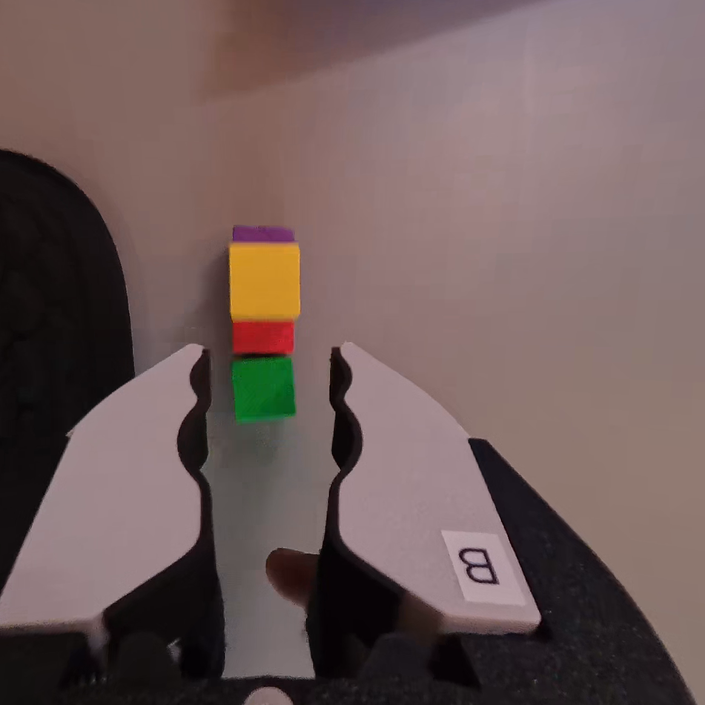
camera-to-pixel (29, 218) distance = 14.4 centimeters.
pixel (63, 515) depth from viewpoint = 6.8 centimeters.
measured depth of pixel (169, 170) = 17.1 centimeters.
